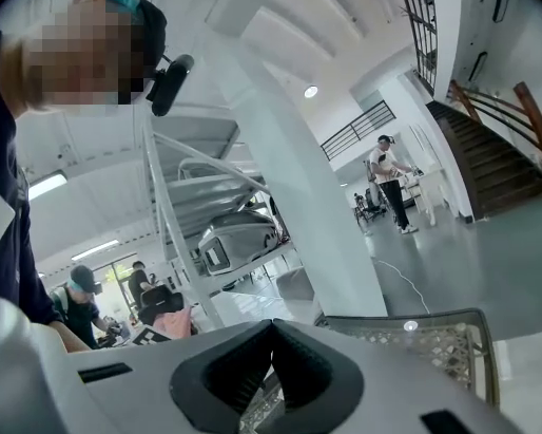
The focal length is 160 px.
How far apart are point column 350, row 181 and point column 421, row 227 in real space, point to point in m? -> 4.3m
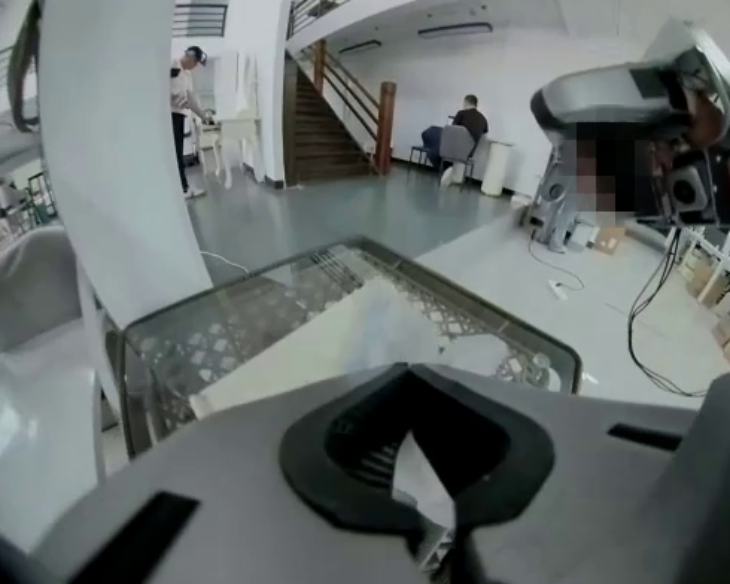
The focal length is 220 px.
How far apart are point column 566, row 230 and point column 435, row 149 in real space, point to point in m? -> 2.2m
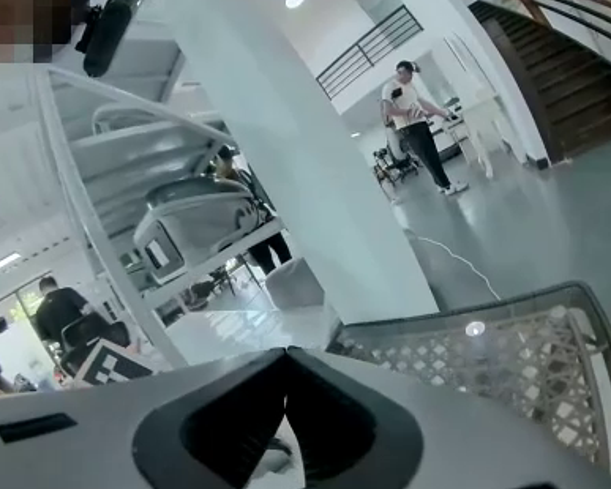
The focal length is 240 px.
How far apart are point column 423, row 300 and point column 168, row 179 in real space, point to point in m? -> 1.1m
